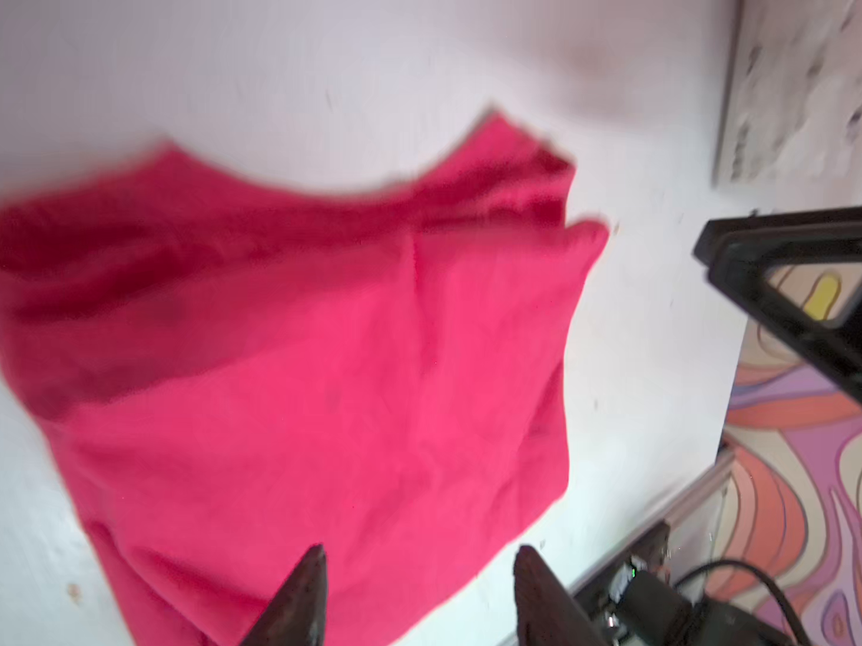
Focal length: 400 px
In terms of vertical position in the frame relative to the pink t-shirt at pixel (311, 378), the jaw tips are further down.
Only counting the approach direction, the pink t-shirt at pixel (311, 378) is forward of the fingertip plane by 7 cm.
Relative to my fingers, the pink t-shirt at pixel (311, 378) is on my left.
